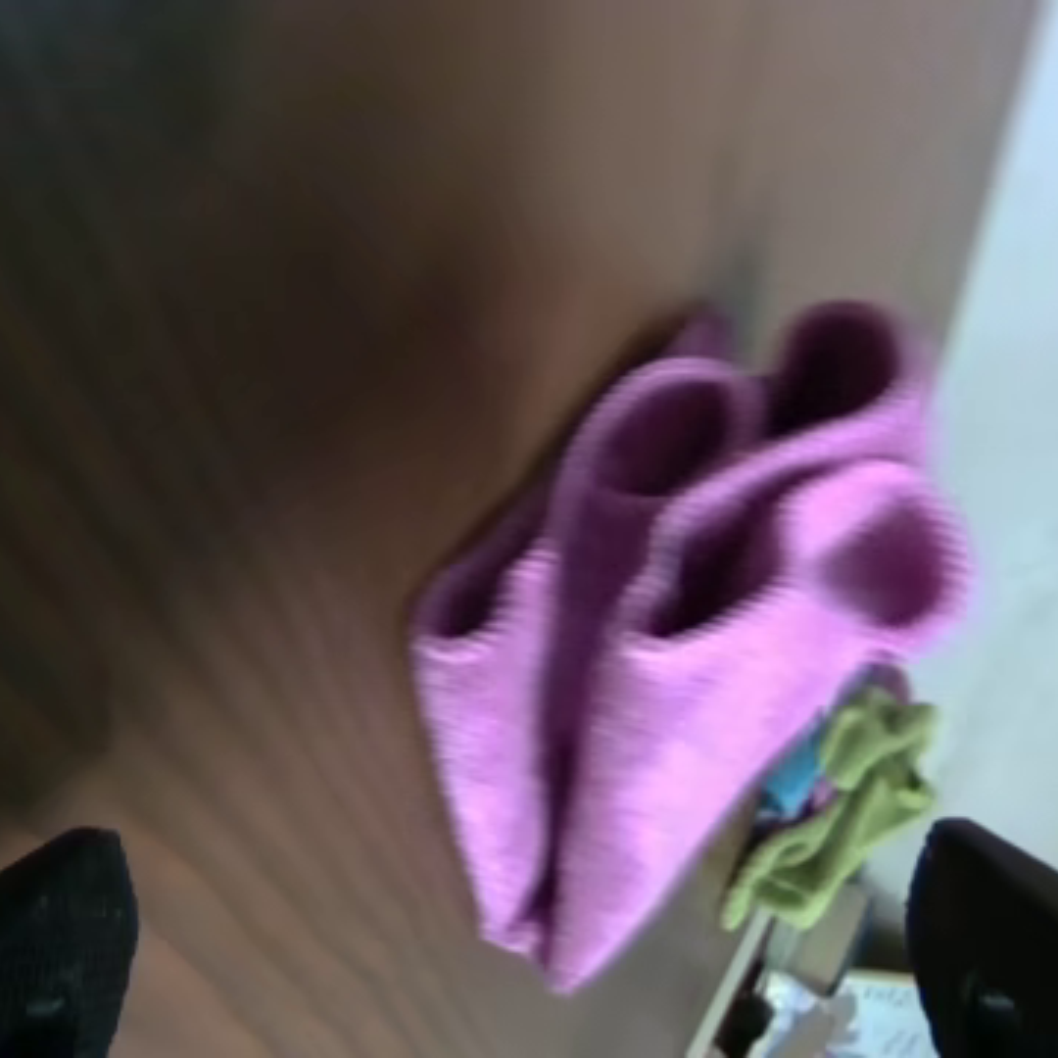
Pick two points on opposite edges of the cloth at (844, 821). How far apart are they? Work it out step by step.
True size ~ 19.4 cm
Opposite edges: (785, 921), (916, 704)
Size in pixels = sqrt((916 - 785)**2 + (921 - 704)**2) = 253 px
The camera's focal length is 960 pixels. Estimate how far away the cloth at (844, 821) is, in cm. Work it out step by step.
Distance from the camera = focal length * true size / size in pixels = 960 * 19.4 / 253 = 73.6 cm
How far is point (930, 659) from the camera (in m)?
0.913
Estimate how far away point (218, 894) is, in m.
0.146
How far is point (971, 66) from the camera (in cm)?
34.9
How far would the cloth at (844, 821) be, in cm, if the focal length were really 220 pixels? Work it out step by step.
Distance from the camera = focal length * true size / size in pixels = 220 * 19.4 / 253 = 16.9 cm
